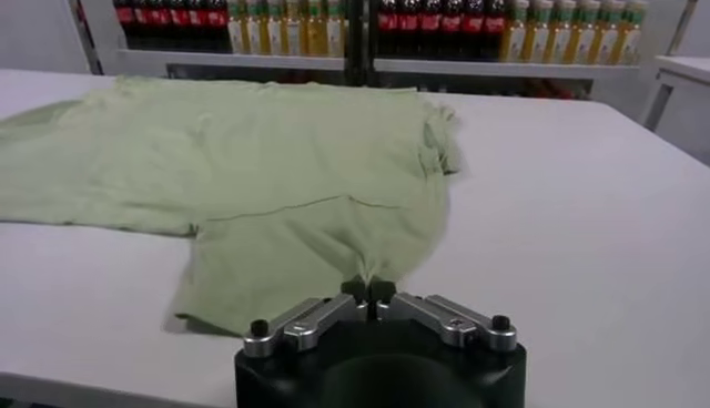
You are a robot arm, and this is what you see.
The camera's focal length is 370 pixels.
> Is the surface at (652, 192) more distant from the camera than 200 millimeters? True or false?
true
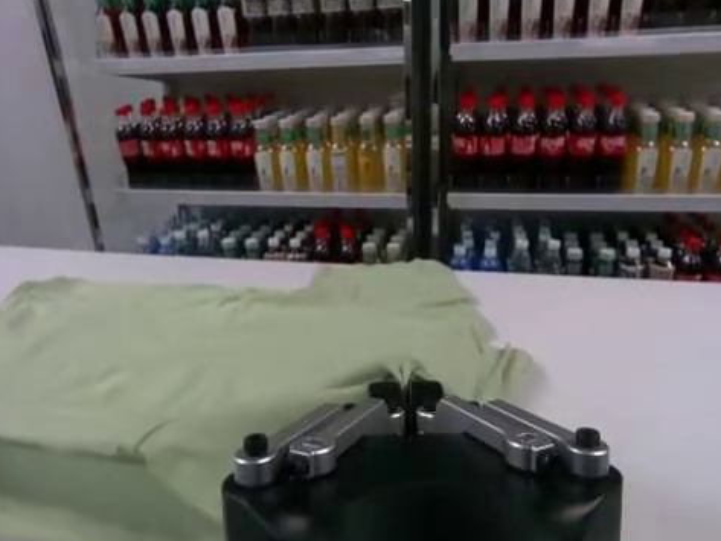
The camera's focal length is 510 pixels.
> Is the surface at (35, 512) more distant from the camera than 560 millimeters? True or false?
false
